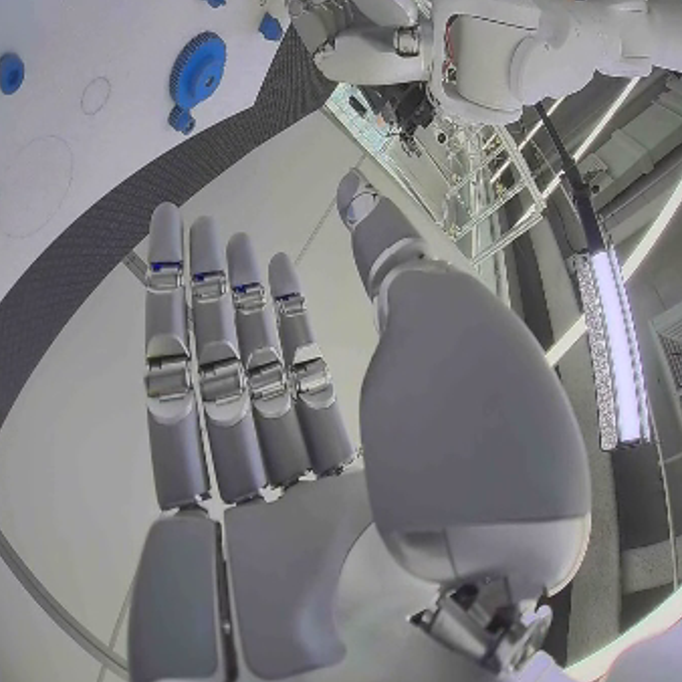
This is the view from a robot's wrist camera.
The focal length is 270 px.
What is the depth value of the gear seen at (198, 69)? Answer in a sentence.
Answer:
The camera sees the gear seen at (198, 69) at a depth of 0.171 m.
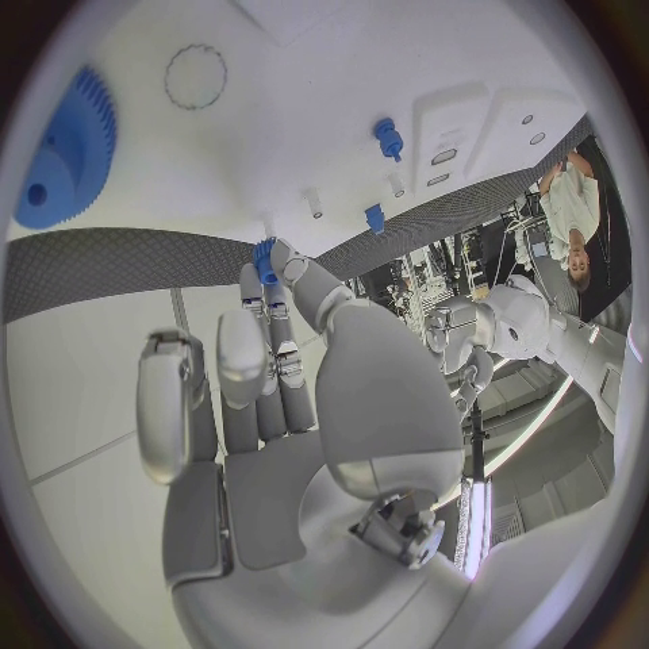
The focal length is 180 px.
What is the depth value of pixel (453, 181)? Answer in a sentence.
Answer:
The camera sees pixel (453, 181) at a depth of 0.156 m.
